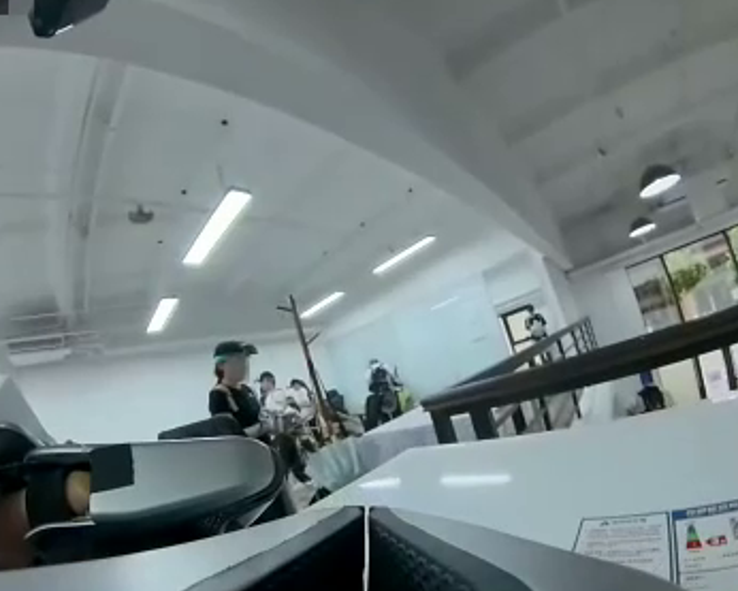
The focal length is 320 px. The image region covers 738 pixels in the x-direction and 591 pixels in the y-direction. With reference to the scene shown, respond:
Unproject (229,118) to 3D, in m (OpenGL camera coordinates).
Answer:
(-1.233, 1.613, -2.650)

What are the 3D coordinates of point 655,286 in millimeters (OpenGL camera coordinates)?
(4897, 314, -4471)

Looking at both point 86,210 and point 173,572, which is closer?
point 173,572

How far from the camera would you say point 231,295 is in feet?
17.64

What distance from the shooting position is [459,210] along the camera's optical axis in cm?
508.5

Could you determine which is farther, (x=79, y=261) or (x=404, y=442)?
(x=79, y=261)

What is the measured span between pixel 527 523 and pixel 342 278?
5.97 m

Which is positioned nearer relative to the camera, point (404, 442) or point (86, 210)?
point (404, 442)

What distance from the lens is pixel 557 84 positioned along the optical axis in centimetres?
287.5

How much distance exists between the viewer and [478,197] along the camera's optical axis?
2399 mm

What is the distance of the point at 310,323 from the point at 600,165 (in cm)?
555.6

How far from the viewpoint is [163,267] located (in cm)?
402.6

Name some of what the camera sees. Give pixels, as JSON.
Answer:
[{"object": "label", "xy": [698, 551]}]

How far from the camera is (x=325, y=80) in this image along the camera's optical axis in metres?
1.13

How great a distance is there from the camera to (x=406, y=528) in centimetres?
7.8

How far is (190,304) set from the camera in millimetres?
4946

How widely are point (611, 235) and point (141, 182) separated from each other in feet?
21.78

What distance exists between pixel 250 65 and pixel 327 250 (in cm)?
432.3
